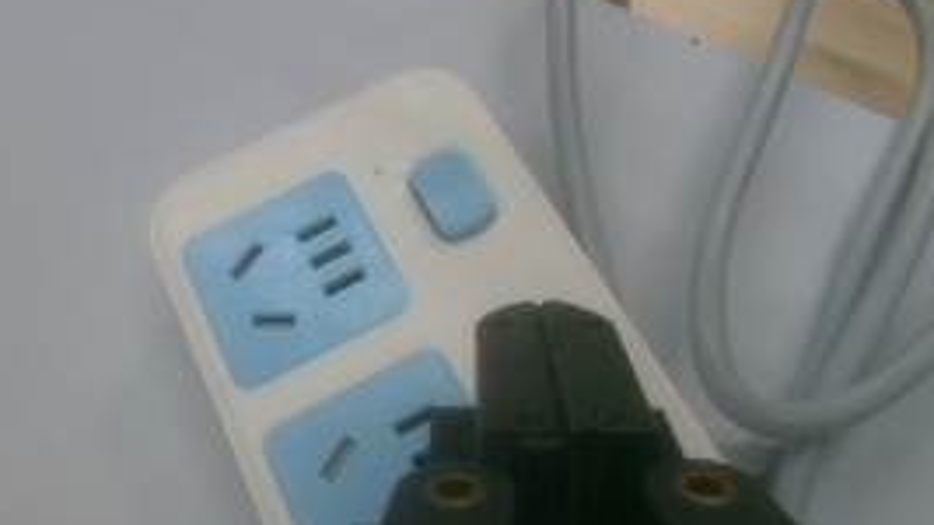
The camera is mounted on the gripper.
The distance between the lens and the blue switch at pixel (453,194) is 144 mm.
Edge to edge, the blue switch at pixel (453,194) spans 13 mm.
